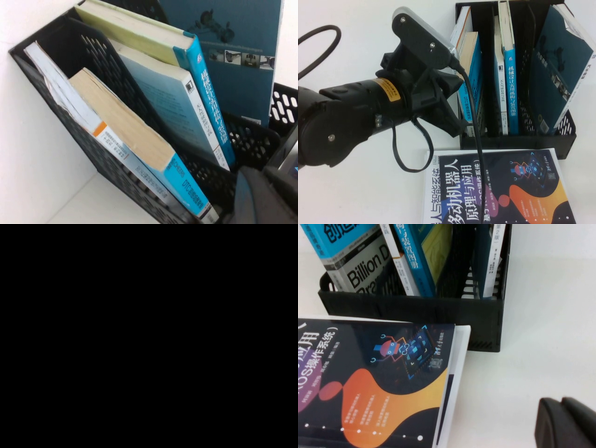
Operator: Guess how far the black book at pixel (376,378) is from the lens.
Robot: Estimated at 312 millimetres.
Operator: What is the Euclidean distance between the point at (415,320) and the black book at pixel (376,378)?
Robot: My estimate is 110 millimetres.
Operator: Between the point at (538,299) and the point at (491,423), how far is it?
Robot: Approximately 248 millimetres.
